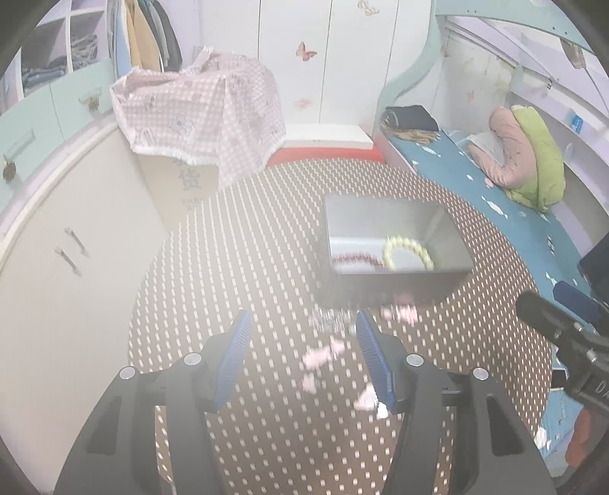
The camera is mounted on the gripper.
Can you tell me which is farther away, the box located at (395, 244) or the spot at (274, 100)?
spot at (274, 100)
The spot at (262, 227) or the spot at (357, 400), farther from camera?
spot at (262, 227)
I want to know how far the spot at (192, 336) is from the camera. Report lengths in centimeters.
20.5
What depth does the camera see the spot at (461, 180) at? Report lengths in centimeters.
99.6
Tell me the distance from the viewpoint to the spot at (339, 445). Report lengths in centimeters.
14.7
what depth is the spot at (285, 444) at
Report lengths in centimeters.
14.7
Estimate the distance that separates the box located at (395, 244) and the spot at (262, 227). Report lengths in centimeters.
17.3
